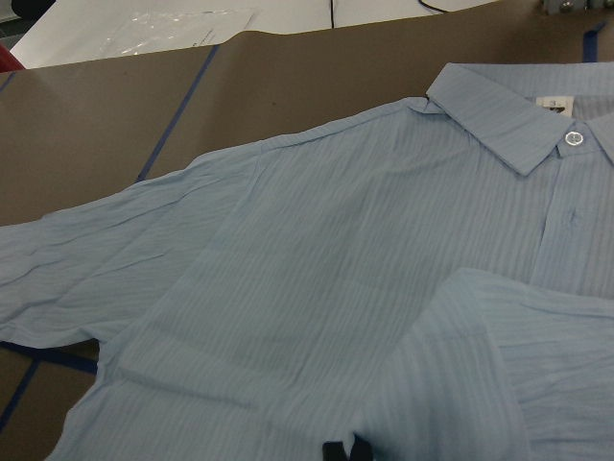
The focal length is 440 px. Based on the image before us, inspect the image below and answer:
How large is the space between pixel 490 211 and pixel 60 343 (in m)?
0.346

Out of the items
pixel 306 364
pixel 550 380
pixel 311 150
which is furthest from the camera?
pixel 311 150

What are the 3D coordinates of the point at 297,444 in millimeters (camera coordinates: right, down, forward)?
(-6, 125, 257)

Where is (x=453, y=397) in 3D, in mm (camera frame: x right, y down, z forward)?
(67, 77, 204)

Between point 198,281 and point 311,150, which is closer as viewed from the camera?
point 198,281

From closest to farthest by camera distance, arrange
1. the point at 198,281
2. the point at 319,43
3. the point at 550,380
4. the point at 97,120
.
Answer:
1. the point at 550,380
2. the point at 198,281
3. the point at 319,43
4. the point at 97,120

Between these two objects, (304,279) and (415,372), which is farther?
(304,279)

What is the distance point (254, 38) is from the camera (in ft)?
1.725

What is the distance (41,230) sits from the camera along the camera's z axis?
17.86 inches

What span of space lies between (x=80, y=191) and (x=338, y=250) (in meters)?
0.307

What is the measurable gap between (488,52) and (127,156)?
377 millimetres

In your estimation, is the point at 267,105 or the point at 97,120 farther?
the point at 97,120

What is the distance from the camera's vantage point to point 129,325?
1.141 ft

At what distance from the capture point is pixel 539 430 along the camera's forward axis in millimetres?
223

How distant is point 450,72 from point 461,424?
0.978ft

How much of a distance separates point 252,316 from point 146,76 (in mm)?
396

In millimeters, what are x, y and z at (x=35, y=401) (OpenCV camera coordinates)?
(-209, 133, 339)

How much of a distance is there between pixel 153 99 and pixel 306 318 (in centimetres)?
36.3

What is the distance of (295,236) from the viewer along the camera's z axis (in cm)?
34.8

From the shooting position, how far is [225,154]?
1.393 ft

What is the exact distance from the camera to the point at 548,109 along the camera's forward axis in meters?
0.338

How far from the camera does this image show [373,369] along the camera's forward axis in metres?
0.269

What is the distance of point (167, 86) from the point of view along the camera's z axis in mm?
537
